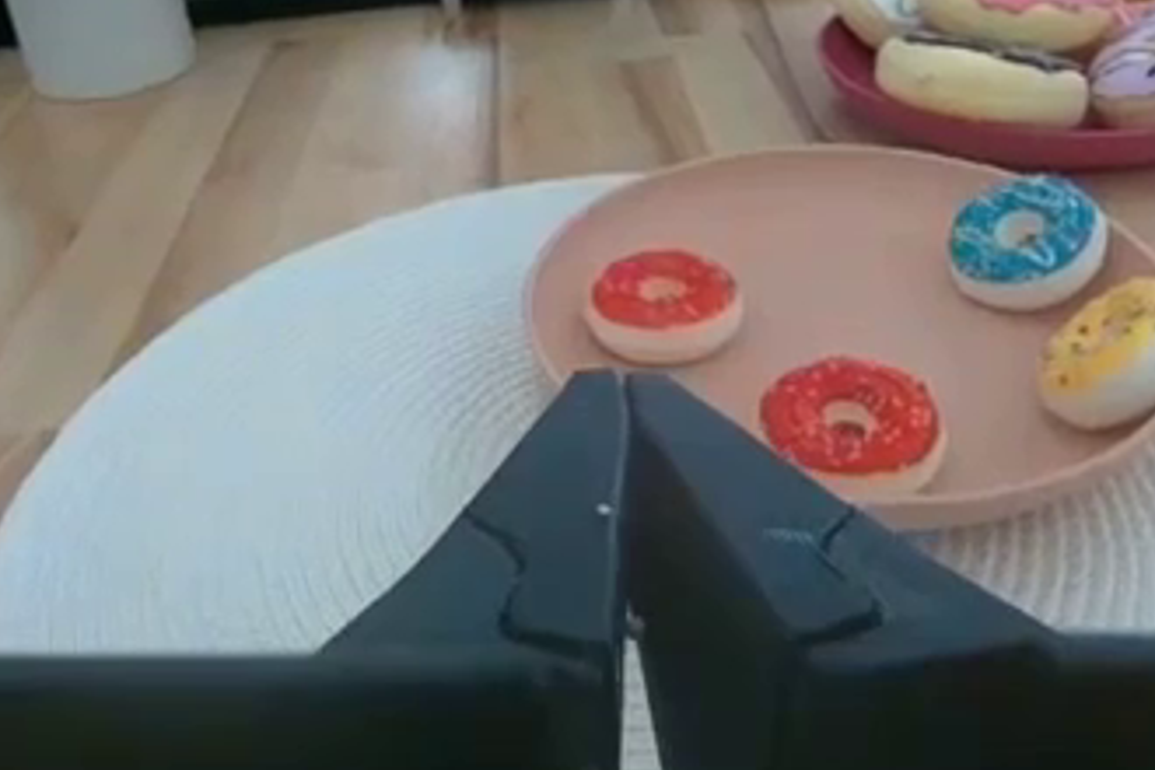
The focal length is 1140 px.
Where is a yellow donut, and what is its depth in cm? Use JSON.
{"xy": [1128, 348], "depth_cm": 29.1}
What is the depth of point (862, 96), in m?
0.473
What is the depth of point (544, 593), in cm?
6.4
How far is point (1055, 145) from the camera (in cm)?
43.7
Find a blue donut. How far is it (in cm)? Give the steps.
Pixel: (995, 260)
Edges: (954, 254), (1097, 207)
Size in the image = sqrt((1097 - 954)**2 + (254 - 207)**2) = 151 px
Real size ~ 4.5 cm
Distance from the camera = focal length * real size / size in the image = 1140 * 4.5 / 151 = 34.0 cm
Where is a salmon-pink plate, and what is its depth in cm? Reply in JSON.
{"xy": [824, 218], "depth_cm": 41.6}
